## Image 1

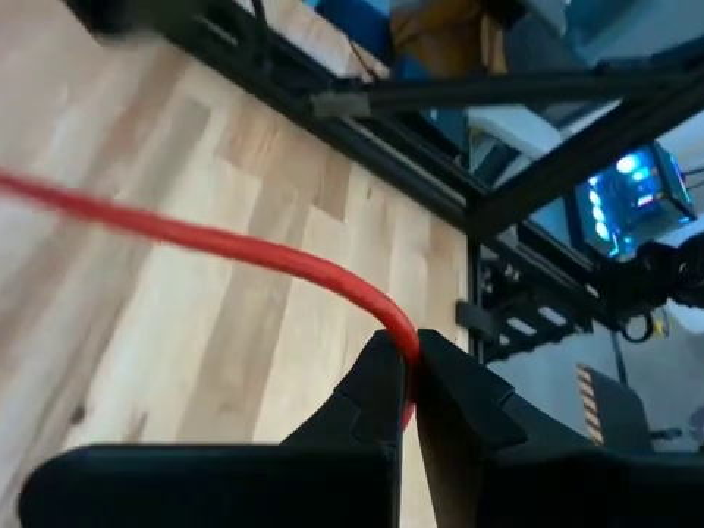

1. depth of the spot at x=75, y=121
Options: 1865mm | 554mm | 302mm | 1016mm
302mm
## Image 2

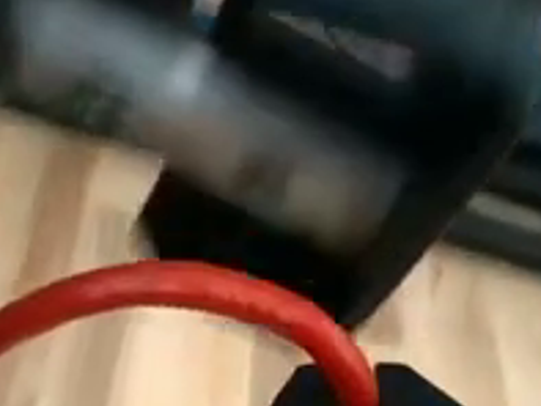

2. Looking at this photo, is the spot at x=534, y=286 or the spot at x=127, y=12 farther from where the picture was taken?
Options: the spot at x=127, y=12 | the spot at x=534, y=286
the spot at x=534, y=286
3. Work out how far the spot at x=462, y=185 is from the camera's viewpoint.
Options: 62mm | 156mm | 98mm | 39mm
98mm
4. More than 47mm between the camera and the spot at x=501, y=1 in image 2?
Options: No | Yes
Yes
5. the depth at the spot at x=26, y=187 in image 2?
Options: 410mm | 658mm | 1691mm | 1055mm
410mm
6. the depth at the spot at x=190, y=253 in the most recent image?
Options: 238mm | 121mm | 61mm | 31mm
121mm
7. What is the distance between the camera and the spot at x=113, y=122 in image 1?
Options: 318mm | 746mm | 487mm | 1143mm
318mm
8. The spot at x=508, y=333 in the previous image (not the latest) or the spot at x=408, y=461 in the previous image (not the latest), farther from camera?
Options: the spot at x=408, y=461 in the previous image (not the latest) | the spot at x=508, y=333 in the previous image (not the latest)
the spot at x=508, y=333 in the previous image (not the latest)
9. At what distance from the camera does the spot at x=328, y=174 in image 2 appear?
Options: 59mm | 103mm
103mm
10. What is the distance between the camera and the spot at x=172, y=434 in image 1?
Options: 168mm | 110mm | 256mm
256mm
